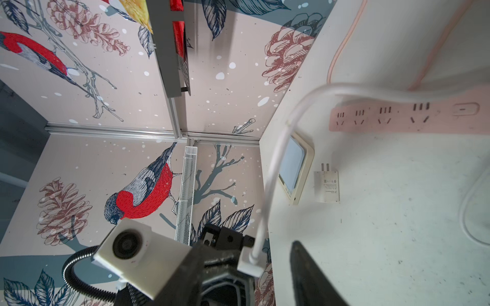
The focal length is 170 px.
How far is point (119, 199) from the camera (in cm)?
70.4
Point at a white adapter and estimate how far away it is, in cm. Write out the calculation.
Location: (327, 185)
Endpoints: (314, 183), (338, 183)
Apparent size = 338 - 314 = 24 px
Real size: about 4.9 cm
Distance = focal length * real size / apparent size = 170 * 4.9 / 24 = 34.7 cm
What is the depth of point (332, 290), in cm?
6.3
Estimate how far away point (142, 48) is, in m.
0.515
